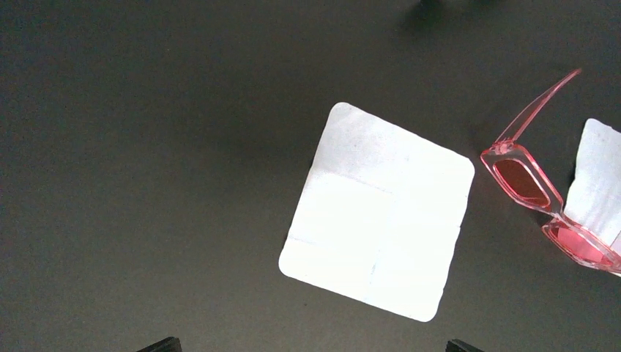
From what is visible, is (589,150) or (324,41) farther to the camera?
(589,150)

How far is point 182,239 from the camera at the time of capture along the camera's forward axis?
0.215m

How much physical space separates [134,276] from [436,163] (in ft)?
0.783

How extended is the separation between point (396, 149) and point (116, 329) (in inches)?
9.20

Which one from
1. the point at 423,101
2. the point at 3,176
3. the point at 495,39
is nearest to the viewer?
the point at 3,176

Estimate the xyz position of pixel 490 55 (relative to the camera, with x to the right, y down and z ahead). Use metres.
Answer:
(0.161, -0.112, 0.287)

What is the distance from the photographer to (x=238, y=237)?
0.733ft

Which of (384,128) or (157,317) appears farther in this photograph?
(384,128)

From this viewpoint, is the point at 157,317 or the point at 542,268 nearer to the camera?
the point at 157,317

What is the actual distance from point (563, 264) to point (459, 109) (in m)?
0.169

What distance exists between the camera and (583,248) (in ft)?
0.879

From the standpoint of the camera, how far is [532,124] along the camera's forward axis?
0.953 ft

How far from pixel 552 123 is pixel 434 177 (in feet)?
0.457

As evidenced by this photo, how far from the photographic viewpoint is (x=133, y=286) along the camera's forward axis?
206 millimetres

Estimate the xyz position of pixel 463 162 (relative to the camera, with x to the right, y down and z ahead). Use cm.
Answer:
(12.8, -1.4, 27.0)

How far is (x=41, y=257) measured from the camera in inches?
7.72

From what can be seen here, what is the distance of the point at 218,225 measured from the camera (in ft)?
0.726

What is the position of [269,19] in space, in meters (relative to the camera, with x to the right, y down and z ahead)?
(-0.033, -0.122, 0.244)

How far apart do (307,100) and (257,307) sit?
0.508ft

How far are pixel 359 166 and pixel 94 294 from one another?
199mm

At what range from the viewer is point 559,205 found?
23.7cm

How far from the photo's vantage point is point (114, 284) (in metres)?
0.204

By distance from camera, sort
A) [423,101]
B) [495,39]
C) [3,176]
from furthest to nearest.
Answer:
[495,39] > [423,101] > [3,176]
